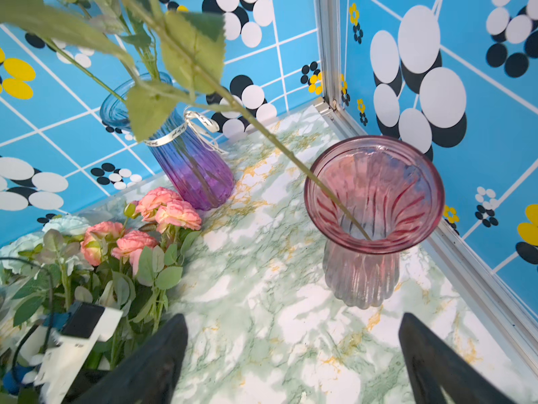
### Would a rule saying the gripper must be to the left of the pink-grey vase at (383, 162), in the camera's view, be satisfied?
yes

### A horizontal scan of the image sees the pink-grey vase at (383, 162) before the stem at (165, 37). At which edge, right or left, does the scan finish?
left

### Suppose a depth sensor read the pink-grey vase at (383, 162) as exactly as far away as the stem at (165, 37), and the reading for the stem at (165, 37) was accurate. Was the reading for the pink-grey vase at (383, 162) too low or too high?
too low

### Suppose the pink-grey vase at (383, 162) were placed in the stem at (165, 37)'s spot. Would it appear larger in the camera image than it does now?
yes

